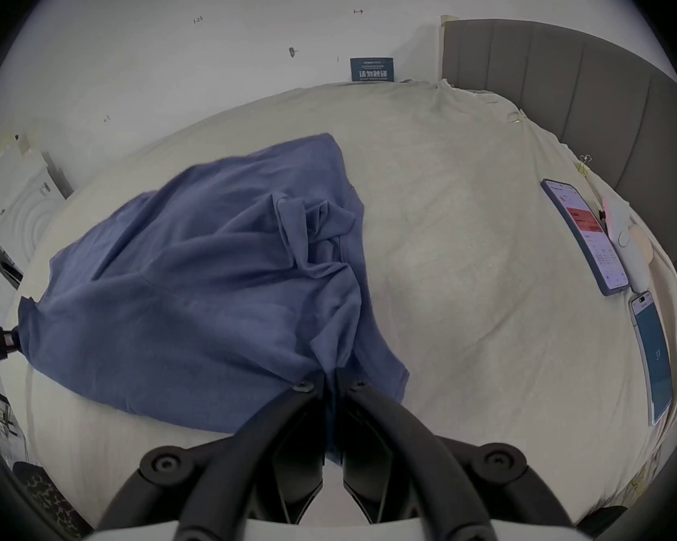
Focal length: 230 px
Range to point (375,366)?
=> About 122 millimeters.
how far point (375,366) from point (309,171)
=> About 193 millimeters.
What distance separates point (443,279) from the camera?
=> About 152 millimeters.
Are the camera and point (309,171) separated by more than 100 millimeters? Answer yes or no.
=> Yes.
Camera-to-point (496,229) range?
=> About 172 millimeters.
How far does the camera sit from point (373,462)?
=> About 61 millimeters.
